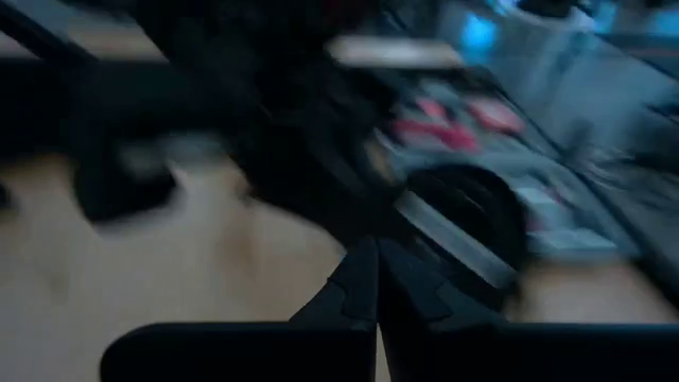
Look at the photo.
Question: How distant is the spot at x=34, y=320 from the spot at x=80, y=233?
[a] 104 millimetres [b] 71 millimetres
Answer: [b] 71 millimetres

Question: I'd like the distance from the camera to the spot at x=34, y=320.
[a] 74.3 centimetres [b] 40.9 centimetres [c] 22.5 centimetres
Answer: [c] 22.5 centimetres

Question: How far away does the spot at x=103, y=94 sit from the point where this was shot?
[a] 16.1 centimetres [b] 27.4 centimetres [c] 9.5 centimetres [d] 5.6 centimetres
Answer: [c] 9.5 centimetres

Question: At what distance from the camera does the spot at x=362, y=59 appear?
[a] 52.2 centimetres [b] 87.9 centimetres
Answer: [a] 52.2 centimetres

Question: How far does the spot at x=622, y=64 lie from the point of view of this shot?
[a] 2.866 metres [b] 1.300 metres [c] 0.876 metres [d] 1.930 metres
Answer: [a] 2.866 metres

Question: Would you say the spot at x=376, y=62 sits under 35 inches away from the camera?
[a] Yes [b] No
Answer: [a] Yes

